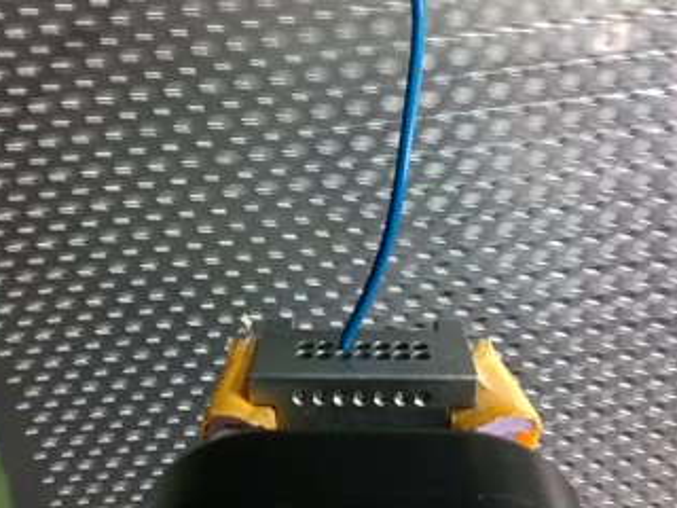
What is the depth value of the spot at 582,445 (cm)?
42.6 centimeters
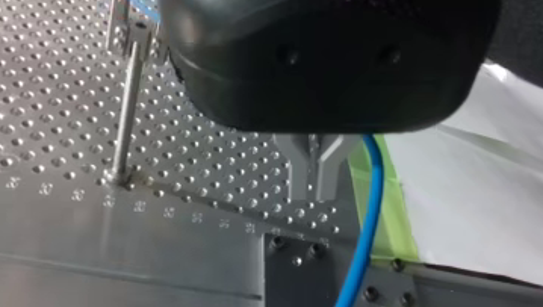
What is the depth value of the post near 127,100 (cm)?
28.2 centimeters
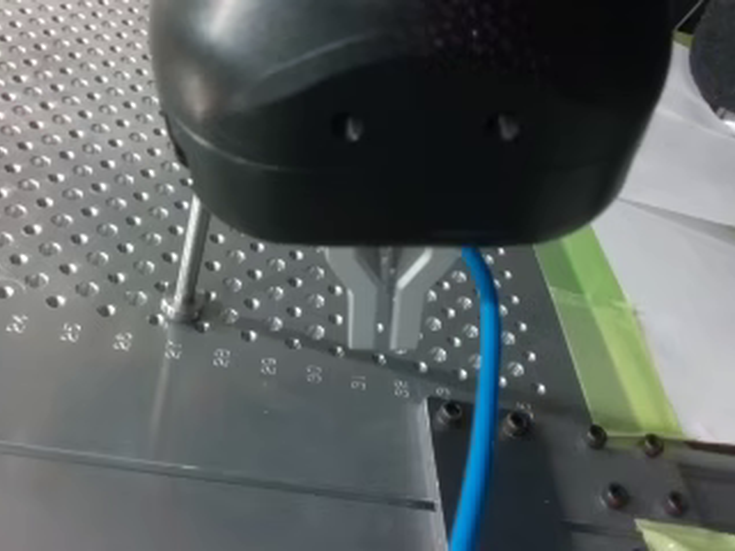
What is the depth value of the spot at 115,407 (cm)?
25.4 centimeters
